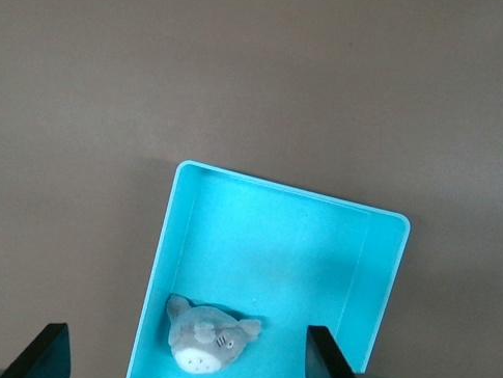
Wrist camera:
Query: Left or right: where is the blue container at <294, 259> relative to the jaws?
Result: right
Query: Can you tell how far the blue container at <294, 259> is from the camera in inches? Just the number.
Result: 20.2
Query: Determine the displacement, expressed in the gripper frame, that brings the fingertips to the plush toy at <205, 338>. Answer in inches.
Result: right 0.1 / down 4.9 / forward 11.2
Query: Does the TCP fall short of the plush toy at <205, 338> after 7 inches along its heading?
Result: yes
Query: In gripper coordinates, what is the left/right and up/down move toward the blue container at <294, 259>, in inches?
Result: right 4.5 / down 1.9
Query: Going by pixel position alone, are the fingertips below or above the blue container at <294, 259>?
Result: below
